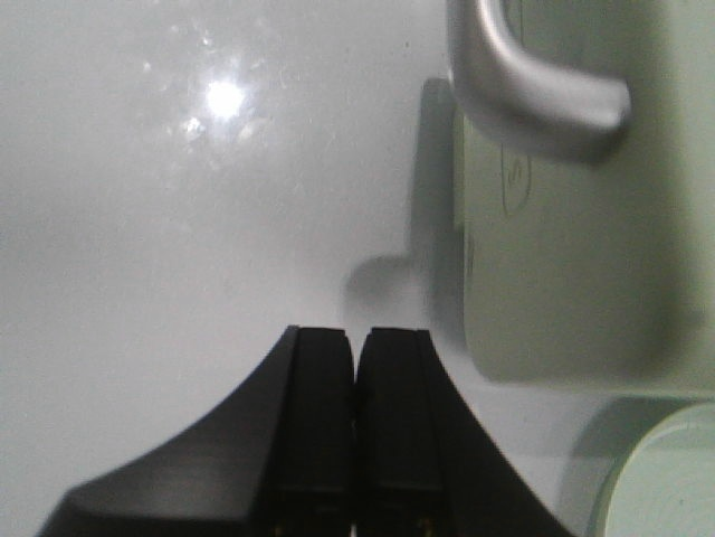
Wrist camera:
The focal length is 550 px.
the point at 581,442 distance from lens: 13.7 inches
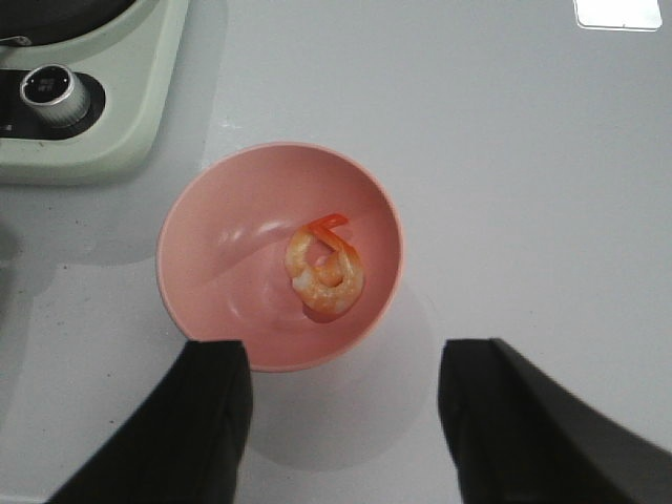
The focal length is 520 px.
the point at 648,96 distance from lens: 15.4 inches
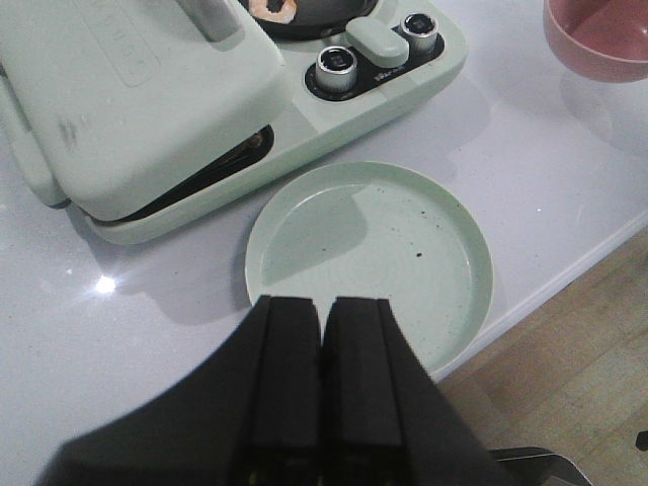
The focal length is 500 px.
the point at 27,112 distance from lens: 13.2 inches
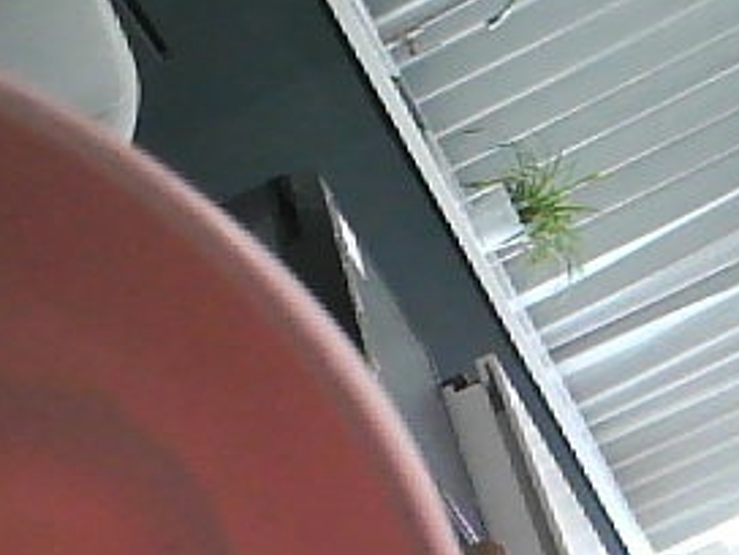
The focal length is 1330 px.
the point at 4,542 distance from lens: 6.8 inches
